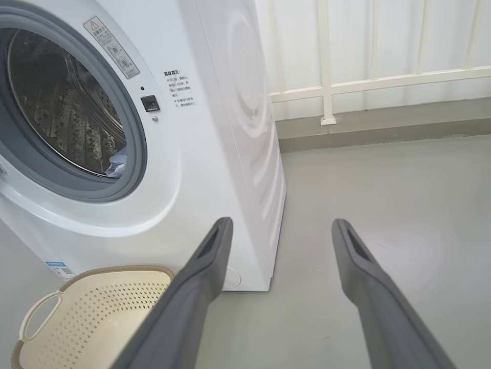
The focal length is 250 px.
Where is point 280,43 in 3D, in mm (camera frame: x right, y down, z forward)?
(145, -577, 993)

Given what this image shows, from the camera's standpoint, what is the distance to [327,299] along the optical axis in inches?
19.92

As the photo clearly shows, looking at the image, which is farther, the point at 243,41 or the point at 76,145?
the point at 76,145

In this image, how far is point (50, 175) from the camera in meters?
0.522

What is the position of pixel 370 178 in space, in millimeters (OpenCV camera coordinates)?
(430, -22, 816)

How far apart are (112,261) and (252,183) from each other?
1.220ft

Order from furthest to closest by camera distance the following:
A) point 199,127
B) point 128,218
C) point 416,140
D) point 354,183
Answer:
point 416,140
point 354,183
point 128,218
point 199,127

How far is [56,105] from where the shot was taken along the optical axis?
634 mm

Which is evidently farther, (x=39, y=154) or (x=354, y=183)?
(x=354, y=183)

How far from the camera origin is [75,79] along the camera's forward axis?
65.5cm

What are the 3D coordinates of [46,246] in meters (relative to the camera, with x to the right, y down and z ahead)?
(-0.464, 0.145, 0.620)

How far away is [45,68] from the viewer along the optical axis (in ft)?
1.902

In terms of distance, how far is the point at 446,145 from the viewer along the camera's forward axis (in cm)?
85.5

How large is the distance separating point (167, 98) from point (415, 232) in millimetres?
625

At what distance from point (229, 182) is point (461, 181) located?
2.429ft

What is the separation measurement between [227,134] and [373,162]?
72.1cm

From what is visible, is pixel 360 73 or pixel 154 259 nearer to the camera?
pixel 154 259

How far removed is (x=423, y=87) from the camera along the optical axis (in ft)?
3.329

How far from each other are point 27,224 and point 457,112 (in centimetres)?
144.9

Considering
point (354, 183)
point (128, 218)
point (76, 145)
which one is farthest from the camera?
point (354, 183)

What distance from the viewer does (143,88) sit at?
1.181ft

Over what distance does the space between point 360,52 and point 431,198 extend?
25.83 inches

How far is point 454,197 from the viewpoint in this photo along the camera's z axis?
25.10 inches
